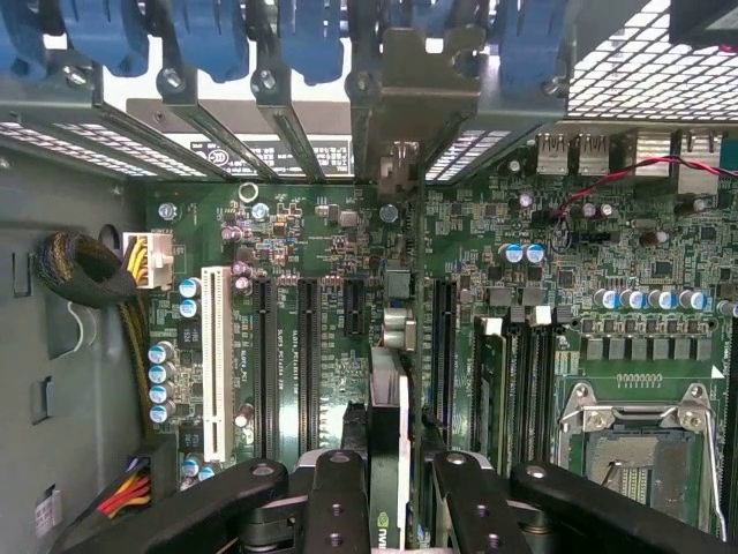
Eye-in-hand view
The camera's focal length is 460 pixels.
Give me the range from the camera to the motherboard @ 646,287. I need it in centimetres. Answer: 21.2
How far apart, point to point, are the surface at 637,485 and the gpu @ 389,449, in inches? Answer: 6.3
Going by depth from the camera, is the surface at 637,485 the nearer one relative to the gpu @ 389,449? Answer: Nope.
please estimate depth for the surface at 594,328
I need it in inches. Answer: 8.4
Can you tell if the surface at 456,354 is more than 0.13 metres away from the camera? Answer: Yep.
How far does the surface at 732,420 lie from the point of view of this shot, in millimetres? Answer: 215
